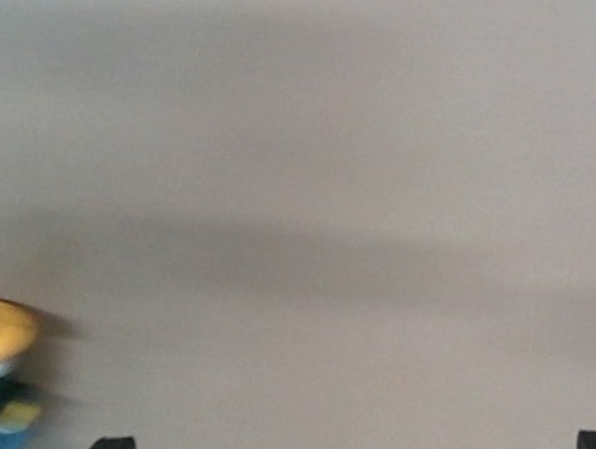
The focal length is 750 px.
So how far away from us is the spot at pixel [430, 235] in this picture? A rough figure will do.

Approx. 11 inches.

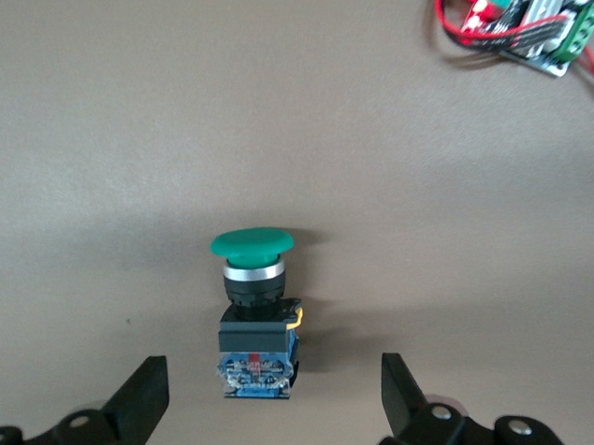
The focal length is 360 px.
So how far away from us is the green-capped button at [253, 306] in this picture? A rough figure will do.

Approx. 7 inches.

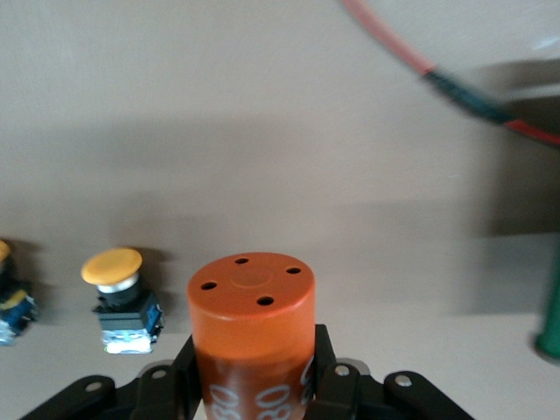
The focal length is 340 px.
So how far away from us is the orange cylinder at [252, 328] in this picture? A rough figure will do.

Approx. 4 inches.

